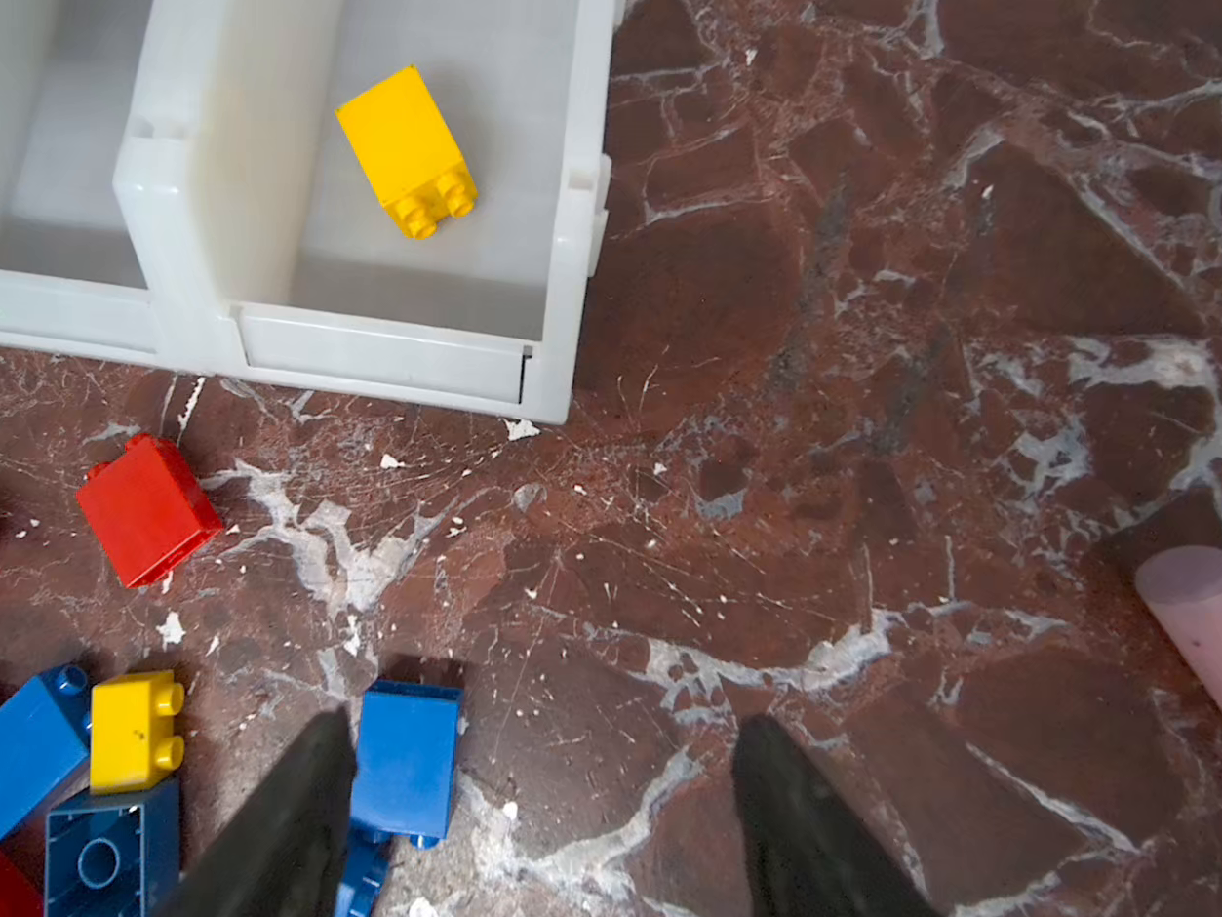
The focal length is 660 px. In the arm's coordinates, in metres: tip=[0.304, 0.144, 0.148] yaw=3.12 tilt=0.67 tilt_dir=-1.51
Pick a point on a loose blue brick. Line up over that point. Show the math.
Loose blue brick: at (407, 767)
Going straight down, the gripper lands at: (552, 605)
Gap right in the image ≈ -0.046 m
Gap up in the image ≈ -0.045 m
Image right, in the arm's axes = (cos(yaw), sin(yaw)) = (cos(3.12), sin(3.12)) = (-1.000, 0.022)
Image up, in the arm's axes = (-sin(yaw), cos(yaw)) = (-0.022, -1.000)
Move = gap right × image right + gap up × image up = -0.046 × (-1.000, 0.022) + (-0.045) × (-0.022, -1.000) = (0.047, 0.044) m
New position = tip + move = (0.304, 0.144) + (0.047, 0.044) = (0.351, 0.188) m
Distance to move = √(0.047² + 0.044²) = 0.064 m
Lined up to begin with (within 0.02 m)? 0.064 ≥ 0.02, so no
